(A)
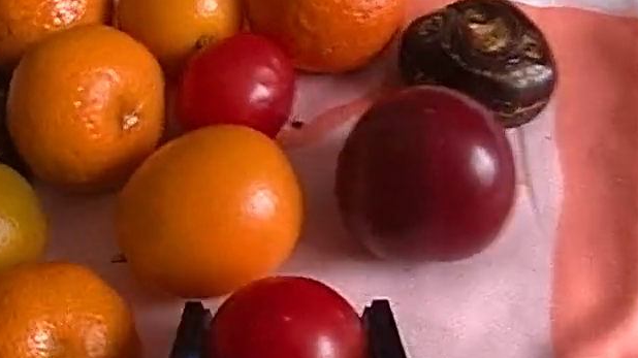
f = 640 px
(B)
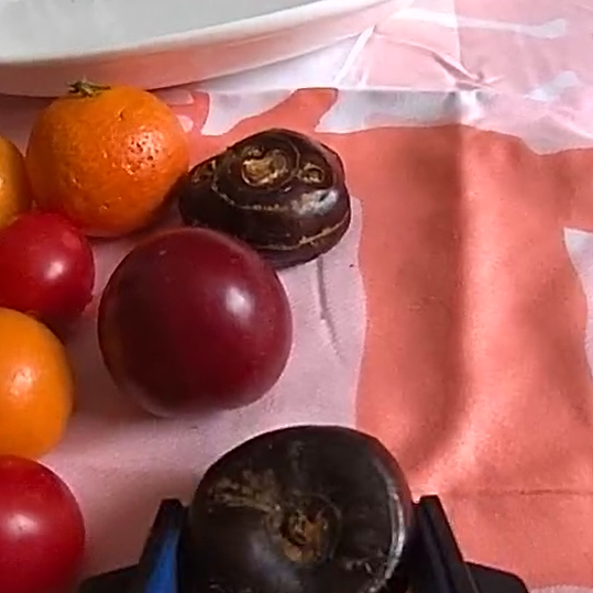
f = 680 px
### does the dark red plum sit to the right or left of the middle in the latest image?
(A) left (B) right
(A) left

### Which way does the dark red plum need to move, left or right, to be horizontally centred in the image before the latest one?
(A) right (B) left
(B) left

